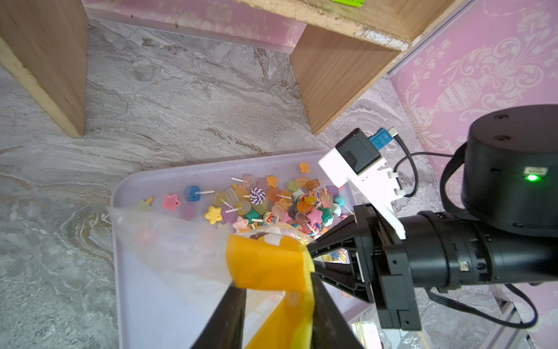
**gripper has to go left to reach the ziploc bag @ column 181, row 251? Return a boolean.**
True

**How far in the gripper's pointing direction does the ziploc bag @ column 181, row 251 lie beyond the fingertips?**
4.7 inches from the fingertips.

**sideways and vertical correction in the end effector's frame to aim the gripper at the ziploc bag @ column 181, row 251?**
You'd move 4.8 inches to the left and 4.3 inches down.

